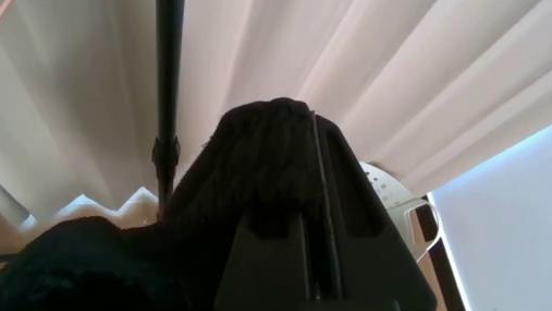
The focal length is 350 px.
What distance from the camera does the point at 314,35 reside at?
21.55 inches

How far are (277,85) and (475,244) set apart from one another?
99.0cm

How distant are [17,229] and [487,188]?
149.8 centimetres

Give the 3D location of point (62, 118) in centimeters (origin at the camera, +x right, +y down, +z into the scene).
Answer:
(-42.1, -7.4, 68.4)

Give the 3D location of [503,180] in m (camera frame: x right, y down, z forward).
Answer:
(0.727, 0.079, 1.115)

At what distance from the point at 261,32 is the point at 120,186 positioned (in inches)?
26.73

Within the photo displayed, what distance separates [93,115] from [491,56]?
2.571ft

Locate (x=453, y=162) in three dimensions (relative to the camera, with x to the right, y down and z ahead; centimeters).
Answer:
(59.6, 2.0, 117.5)

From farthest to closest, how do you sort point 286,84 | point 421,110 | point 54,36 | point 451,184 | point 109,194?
point 451,184
point 109,194
point 421,110
point 286,84
point 54,36

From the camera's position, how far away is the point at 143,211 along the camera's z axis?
46.38 inches

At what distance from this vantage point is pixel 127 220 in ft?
3.778

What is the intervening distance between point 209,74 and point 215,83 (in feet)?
0.163

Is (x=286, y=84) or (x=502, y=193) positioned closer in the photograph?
(x=286, y=84)

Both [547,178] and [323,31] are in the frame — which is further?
[547,178]

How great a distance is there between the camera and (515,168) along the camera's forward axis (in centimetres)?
107.9

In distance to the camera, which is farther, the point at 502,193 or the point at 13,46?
the point at 502,193

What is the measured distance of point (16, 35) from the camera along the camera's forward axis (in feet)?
1.636

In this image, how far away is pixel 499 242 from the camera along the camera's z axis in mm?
1129

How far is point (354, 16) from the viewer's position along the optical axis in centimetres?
52.7

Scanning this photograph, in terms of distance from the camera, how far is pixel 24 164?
31.24 inches

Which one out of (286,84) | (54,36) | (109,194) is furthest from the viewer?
(109,194)

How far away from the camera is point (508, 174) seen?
1.099m

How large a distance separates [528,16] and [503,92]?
25.6 centimetres
